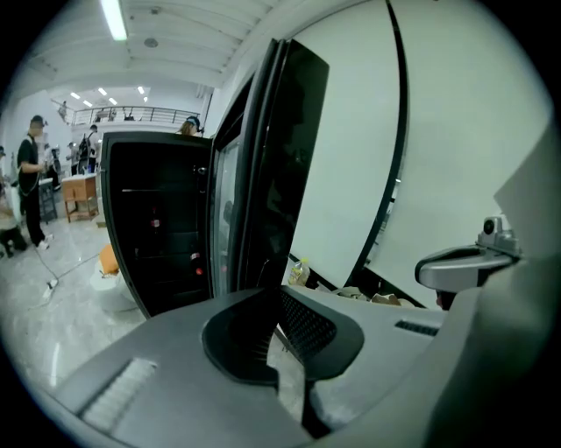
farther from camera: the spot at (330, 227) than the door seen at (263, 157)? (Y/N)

Y

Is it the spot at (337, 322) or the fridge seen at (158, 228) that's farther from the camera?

The fridge seen at (158, 228)

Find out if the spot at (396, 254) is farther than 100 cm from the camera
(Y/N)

N

